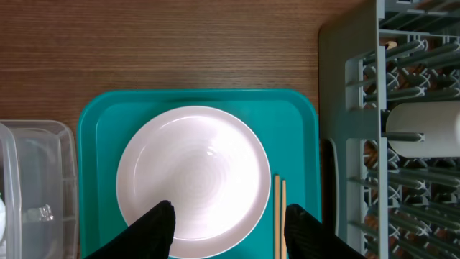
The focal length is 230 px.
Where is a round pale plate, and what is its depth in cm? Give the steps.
Pixel: (194, 162)
Endpoints: (134, 136), (255, 225)
Apparent span = √((255 - 134)² + (225 - 136)²) = 150 px
Real span ≈ 18.4 cm
Depth = focal length · real span / apparent span = 230 · 18.4 / 150 = 28.2 cm
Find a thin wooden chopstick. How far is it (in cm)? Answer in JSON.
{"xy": [283, 184], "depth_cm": 31.9}
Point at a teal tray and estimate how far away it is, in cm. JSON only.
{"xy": [277, 111], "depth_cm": 32.2}
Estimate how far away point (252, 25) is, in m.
0.320
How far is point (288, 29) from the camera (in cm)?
32.9
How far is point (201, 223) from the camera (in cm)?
29.7
